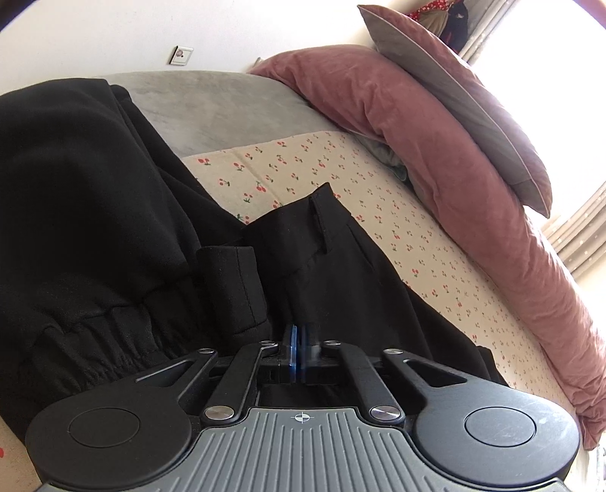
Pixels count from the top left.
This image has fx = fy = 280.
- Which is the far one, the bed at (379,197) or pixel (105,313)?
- the bed at (379,197)
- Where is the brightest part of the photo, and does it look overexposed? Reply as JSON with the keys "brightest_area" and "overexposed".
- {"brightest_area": "upper right", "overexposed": true}
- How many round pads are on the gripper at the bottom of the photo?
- Two round pads
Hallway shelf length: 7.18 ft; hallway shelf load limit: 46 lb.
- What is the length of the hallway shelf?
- 7.18 ft
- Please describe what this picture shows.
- A robot gripper is held over black clothing lying on a bed with a cream sheet patterned with small red prints, with pink and grey cushions near a bright window.
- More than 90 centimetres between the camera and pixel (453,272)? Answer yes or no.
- no
